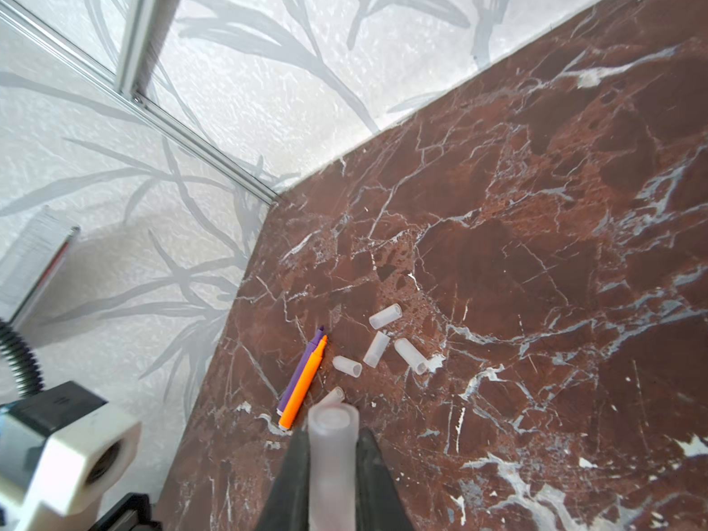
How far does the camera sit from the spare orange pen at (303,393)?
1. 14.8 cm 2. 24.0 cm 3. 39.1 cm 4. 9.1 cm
3.
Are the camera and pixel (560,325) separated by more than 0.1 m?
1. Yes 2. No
1.
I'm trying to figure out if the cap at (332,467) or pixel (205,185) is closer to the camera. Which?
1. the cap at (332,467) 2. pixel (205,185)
1.
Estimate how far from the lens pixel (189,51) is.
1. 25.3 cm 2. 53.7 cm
2.
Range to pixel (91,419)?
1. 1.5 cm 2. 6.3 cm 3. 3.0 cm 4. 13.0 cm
4.
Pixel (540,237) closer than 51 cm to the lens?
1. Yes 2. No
1.
